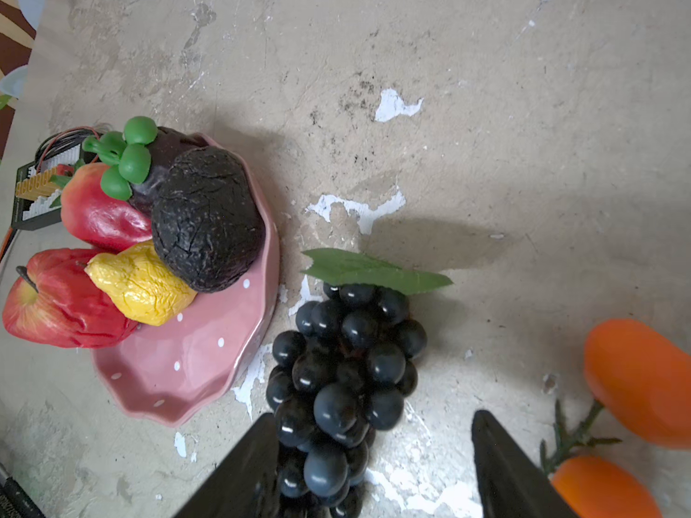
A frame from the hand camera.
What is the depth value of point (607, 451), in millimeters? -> ~130 mm.
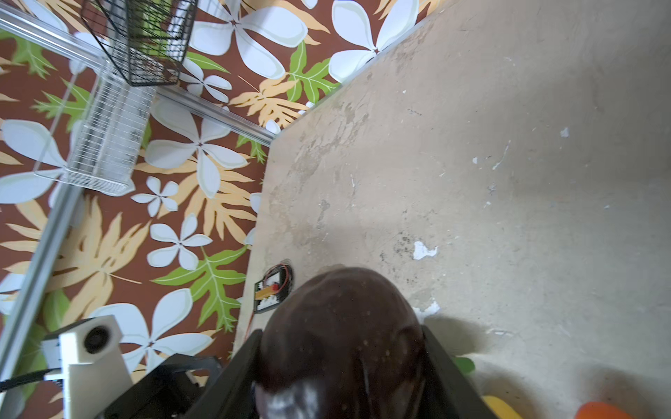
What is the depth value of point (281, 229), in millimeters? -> ~578 mm.
